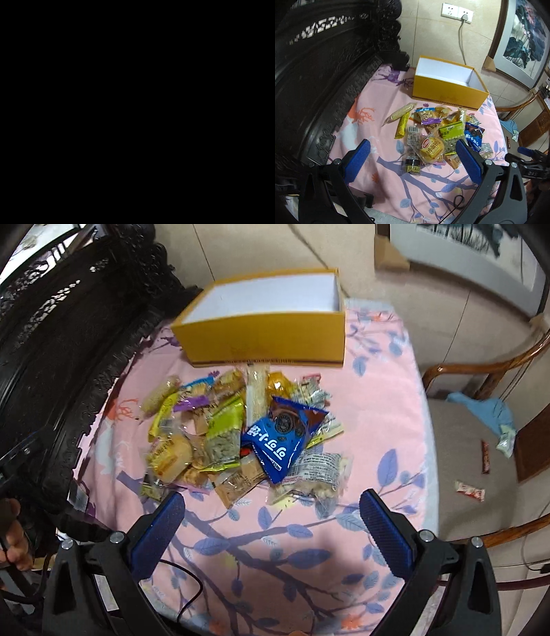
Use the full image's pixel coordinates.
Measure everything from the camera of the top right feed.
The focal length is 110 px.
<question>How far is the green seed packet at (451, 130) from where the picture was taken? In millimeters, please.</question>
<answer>Approximately 319 millimeters.</answer>
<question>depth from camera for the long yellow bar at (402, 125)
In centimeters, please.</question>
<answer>Approximately 34.5 centimeters.</answer>
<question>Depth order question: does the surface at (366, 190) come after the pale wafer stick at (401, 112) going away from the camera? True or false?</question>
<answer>False.</answer>
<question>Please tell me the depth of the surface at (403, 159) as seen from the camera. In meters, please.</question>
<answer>Approximately 0.295 meters.</answer>
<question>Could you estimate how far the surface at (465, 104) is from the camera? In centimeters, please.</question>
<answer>Approximately 43.0 centimeters.</answer>
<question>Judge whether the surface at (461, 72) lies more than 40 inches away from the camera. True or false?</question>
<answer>False.</answer>
